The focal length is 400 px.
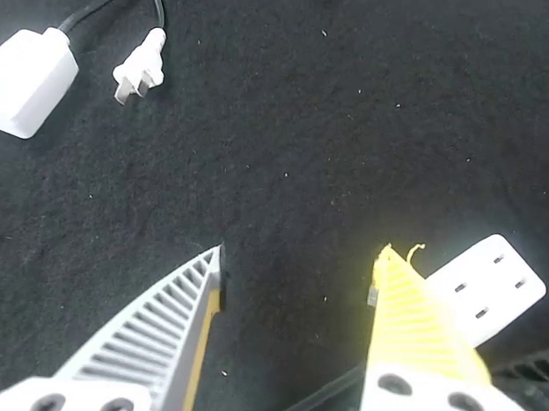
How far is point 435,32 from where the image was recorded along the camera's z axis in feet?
0.827

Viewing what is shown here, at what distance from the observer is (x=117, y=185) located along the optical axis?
0.614 ft

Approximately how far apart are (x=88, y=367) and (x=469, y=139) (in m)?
0.210

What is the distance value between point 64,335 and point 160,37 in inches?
6.22

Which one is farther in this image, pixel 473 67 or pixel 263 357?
pixel 473 67

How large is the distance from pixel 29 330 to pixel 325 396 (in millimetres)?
120

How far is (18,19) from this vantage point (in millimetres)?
223

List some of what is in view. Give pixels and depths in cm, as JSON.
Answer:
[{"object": "loose two-prong plug", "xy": [135, 75], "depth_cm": 19.8}, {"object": "white outlet socket", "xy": [28, 79], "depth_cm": 18.1}]

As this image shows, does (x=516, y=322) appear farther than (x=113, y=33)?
No

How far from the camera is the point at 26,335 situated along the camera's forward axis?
6.16 inches

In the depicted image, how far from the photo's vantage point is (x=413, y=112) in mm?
223

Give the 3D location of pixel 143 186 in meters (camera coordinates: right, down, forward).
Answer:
(-0.062, -0.009, 0.188)

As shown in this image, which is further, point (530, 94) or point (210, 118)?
point (530, 94)

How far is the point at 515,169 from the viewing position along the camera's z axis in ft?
0.697

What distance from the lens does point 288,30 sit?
242 millimetres

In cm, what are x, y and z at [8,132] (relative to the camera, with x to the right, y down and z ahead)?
(-12.8, -3.5, 18.9)

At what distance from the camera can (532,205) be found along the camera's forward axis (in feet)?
0.668
